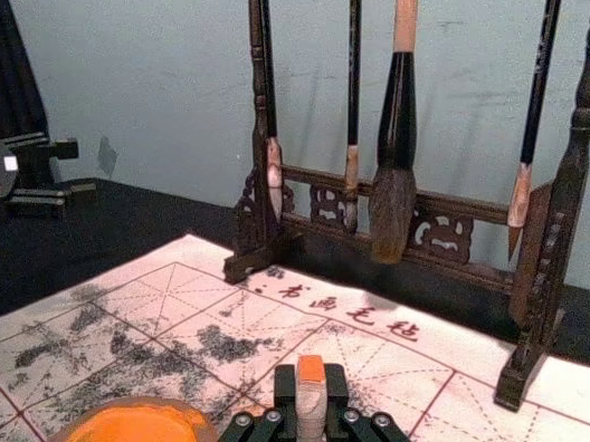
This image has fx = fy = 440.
Between the point at (574, 157) and the point at (419, 138), how much farther out is the latter? Reply in plain English.
=> Depth difference is 19.5 centimetres.
How much is the distance from the point at (215, 37) to the point at (361, 61)? Reply in plain English.
=> I get 20.9 centimetres.
Find the distance between the point at (410, 115) and the camera. Reply in plain English.
=> Estimated at 28.4 centimetres.
Is it the case that the point at (249, 82) is closer to the camera than the point at (361, 61)? Answer yes or no.
=> No
